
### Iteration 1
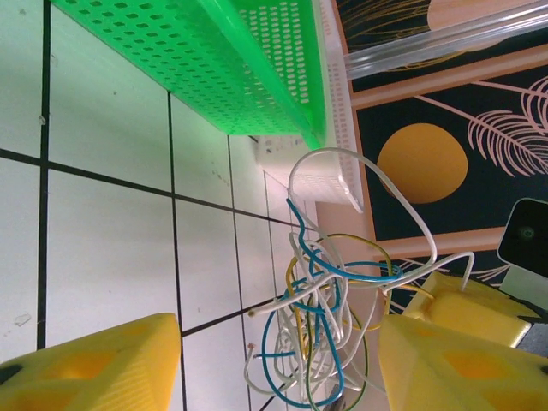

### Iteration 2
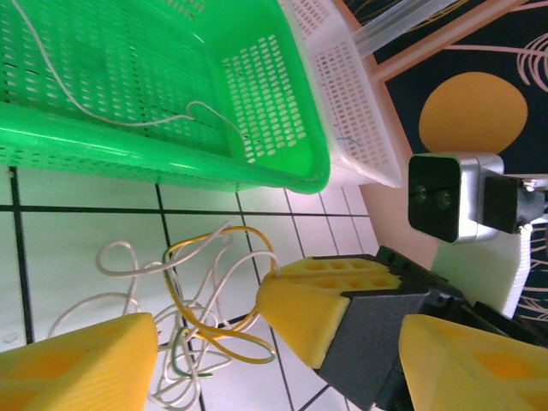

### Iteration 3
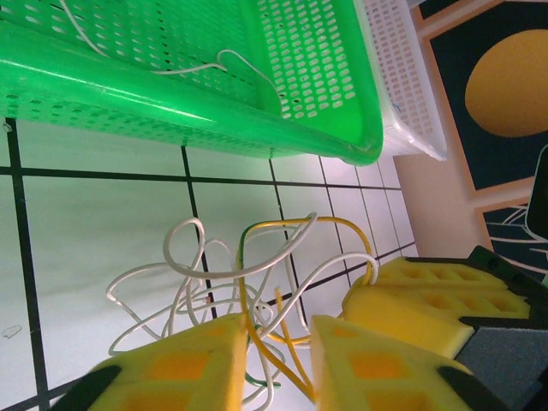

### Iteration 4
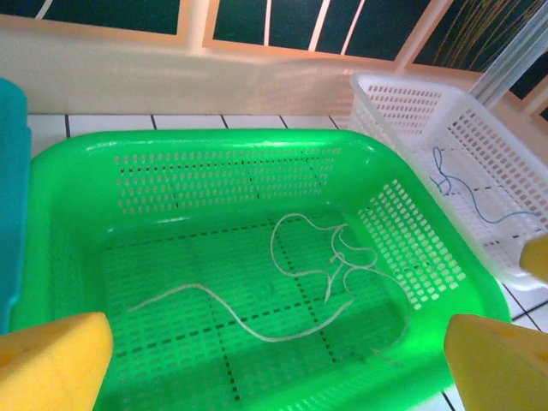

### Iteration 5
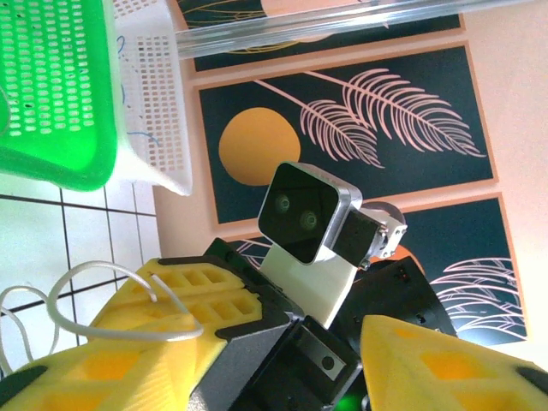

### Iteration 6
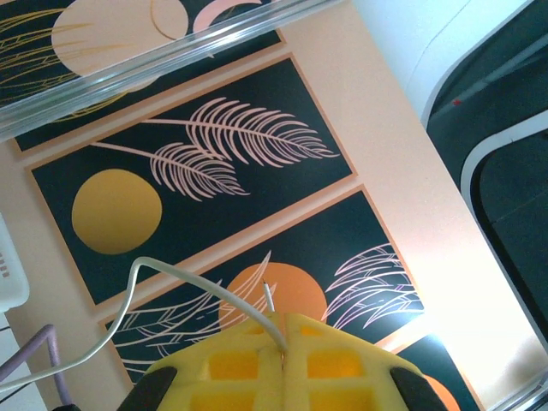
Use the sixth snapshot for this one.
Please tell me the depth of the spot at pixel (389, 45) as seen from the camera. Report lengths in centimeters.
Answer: Roughly 218.8 cm.
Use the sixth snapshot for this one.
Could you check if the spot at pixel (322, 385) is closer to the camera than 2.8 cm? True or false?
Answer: False.
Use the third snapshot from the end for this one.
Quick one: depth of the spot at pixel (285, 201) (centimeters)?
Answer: Roughly 41.4 cm.
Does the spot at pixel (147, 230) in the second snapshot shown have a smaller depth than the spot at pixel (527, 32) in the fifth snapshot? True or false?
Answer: True.
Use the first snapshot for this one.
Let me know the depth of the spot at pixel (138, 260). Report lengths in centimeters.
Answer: Roughly 20.8 cm.
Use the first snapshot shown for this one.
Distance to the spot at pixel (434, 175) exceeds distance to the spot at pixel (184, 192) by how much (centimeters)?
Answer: Roughly 44.8 cm.
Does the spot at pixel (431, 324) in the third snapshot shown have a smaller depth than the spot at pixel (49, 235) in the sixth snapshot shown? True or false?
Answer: True.
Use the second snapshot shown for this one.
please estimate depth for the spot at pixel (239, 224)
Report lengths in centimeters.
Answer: Roughly 34.5 cm.
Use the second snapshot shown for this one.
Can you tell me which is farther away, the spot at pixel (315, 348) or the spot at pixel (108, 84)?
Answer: The spot at pixel (108, 84).
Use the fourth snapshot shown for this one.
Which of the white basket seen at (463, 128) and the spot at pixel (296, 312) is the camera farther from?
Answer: The white basket seen at (463, 128).
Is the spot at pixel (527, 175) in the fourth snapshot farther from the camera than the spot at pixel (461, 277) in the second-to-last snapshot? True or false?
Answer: False.
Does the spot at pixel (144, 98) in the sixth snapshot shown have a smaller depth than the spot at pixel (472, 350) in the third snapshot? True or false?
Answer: False.
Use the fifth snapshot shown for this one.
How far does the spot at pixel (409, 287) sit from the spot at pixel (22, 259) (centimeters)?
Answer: Roughly 33.0 cm.
